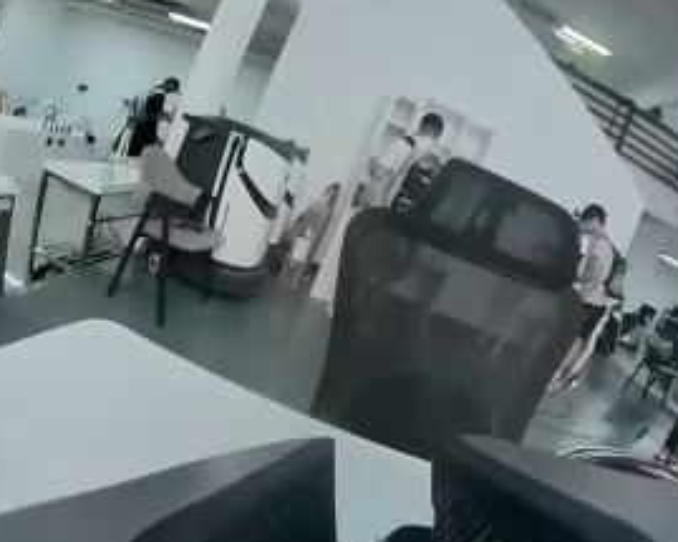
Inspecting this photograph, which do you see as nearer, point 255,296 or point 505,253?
point 505,253

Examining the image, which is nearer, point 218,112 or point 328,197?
point 218,112

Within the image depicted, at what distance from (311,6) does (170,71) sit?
3.421 m

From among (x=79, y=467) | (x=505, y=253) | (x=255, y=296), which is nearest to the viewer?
(x=79, y=467)

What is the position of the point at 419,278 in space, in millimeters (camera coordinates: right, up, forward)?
(150, -15, 701)

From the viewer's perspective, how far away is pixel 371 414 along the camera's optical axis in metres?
0.700

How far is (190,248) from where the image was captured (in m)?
1.830

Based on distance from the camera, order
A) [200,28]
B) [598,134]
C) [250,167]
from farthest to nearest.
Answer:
[200,28], [598,134], [250,167]

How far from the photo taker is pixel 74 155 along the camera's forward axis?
4.387 m

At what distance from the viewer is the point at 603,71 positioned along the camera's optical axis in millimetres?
6500

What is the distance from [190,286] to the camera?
7.923ft

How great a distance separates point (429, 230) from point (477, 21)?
3464 mm

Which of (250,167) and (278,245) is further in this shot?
(278,245)

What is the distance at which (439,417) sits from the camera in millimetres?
710

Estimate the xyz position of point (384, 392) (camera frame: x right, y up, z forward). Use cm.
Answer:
(8.2, -22.9, 70.2)

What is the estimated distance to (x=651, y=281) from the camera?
5072mm

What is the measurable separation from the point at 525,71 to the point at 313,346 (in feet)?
10.239

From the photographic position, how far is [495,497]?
0.078 meters

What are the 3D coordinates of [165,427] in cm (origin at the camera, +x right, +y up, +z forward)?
(-18.4, -16.5, 37.9)

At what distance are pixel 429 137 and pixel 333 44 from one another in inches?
50.84

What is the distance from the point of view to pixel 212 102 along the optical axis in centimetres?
261.1

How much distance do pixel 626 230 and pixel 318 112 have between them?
131.62 inches

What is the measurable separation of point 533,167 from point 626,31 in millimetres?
5255
